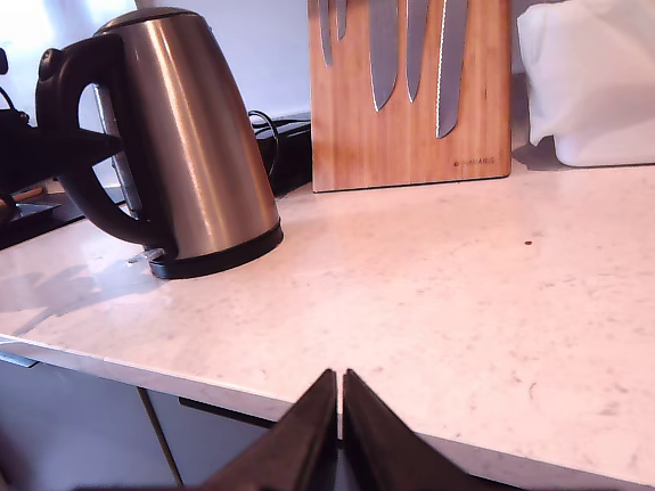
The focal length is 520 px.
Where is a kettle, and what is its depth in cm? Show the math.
Location: (188, 164)
Edges: (105, 24), (203, 273)
Apparent span = sqrt((203 - 105)**2 + (273 - 24)**2) = 268 px
Physical span ~ 23.9 cm
Distance from the camera = focal length * physical span / apparent span = 520 * 23.9 / 268 = 46.4 cm
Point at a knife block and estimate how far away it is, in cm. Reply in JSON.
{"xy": [365, 147], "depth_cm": 72.2}
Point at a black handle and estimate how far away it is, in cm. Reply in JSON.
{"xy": [93, 59], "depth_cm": 44.1}
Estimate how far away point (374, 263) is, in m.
0.455
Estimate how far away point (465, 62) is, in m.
0.634
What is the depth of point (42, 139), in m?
0.410
